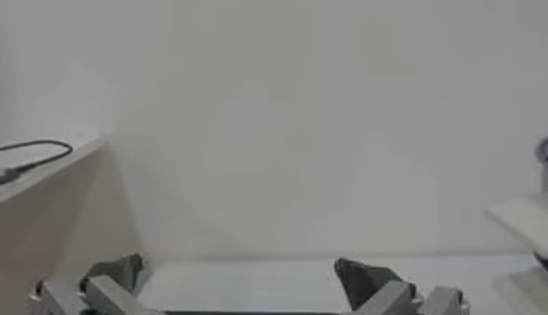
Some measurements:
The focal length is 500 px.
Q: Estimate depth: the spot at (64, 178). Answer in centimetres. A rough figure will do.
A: 75
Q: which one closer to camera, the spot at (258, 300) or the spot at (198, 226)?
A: spot at (258, 300)
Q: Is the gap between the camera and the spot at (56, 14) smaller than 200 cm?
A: Yes.
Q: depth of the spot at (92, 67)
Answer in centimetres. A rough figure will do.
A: 71
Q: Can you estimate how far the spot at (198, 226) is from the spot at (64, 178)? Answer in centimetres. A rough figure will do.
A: 22
